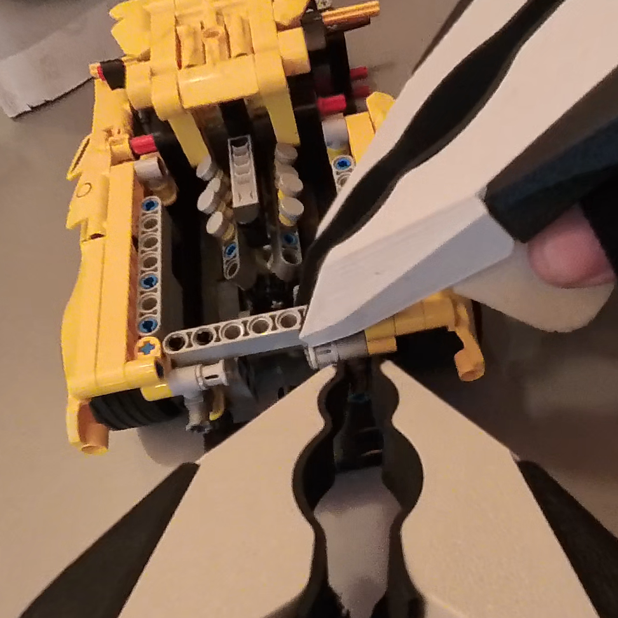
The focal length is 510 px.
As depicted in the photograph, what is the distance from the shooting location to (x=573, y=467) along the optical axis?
15.0 cm

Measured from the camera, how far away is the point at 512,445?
15.8cm

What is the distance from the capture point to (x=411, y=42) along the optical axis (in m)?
0.29

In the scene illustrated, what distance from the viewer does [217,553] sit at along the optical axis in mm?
73

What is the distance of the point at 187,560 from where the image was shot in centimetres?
7.2

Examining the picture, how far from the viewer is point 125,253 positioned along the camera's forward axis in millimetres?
168

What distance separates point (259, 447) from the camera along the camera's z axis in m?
0.10

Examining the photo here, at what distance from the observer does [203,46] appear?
19.1cm

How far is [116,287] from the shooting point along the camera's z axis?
160 mm

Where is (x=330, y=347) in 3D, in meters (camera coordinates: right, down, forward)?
(0.007, 0.013, 0.145)

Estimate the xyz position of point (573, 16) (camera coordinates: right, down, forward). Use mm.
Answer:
(46, -49, 97)

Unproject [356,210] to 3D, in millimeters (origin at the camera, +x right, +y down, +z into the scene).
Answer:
(13, -22, 135)

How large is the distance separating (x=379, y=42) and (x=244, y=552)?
0.28 m
